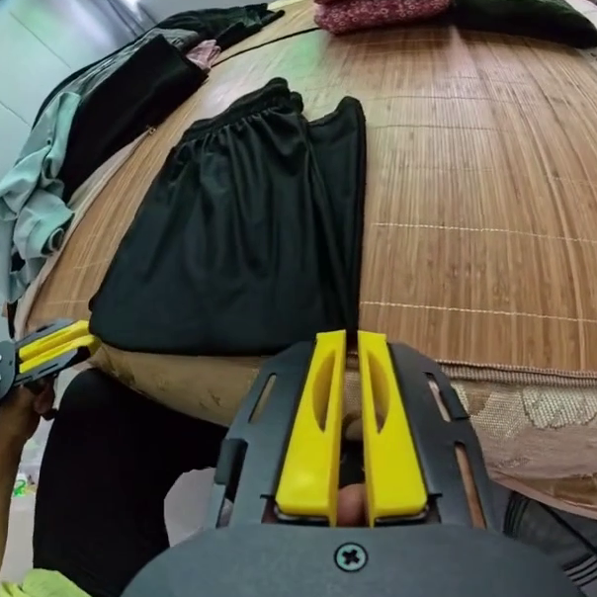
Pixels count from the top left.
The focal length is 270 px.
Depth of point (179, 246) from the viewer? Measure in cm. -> 36.4 centimeters
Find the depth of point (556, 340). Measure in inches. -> 6.3 inches
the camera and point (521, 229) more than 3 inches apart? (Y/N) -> Y
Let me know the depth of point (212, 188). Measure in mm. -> 365 millimeters
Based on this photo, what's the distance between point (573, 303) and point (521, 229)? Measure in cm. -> 9.0 centimeters
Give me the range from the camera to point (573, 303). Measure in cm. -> 16.3 centimeters
